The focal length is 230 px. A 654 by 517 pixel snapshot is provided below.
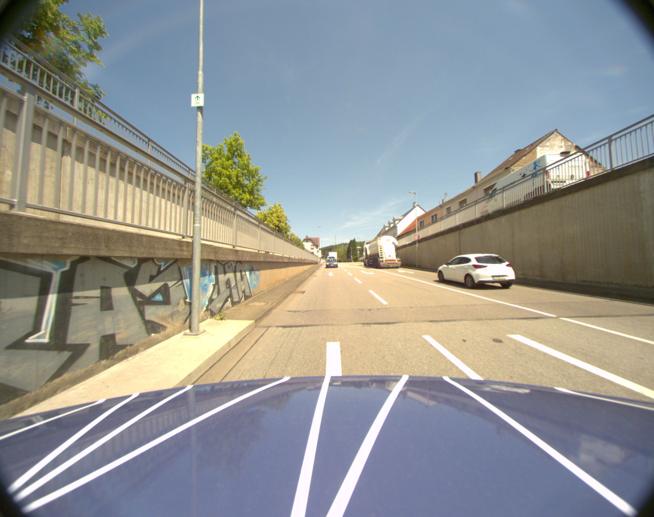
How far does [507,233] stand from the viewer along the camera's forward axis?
1261 centimetres

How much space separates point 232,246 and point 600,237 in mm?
12763

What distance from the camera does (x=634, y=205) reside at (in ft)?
24.1

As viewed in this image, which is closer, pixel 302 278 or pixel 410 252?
pixel 302 278

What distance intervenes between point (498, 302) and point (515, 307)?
0.90 m

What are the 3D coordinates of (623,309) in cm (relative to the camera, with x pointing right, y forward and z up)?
(859, 669, -141)

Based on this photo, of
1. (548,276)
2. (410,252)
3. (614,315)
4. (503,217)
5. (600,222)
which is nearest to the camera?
(614,315)

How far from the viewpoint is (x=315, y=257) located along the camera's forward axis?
147 feet

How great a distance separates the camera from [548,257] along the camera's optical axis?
404 inches

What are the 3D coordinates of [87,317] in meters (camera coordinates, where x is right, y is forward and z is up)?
(-2.84, 2.71, -0.67)

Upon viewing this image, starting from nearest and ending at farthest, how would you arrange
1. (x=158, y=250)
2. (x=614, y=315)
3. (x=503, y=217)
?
(x=158, y=250) < (x=614, y=315) < (x=503, y=217)

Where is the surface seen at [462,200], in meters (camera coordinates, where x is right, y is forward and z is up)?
(17.54, 29.97, 7.88)

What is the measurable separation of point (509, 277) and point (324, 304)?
6.79 m

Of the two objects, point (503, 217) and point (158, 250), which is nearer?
point (158, 250)

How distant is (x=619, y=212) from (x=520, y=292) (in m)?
3.96

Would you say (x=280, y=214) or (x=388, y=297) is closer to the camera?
(x=388, y=297)

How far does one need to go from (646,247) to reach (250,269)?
12.6 meters

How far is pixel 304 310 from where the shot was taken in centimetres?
748

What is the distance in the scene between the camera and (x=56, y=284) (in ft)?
7.90

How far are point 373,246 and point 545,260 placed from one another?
20.5 meters

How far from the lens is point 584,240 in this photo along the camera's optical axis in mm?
8795

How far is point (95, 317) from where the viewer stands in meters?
2.78

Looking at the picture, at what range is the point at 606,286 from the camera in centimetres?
809
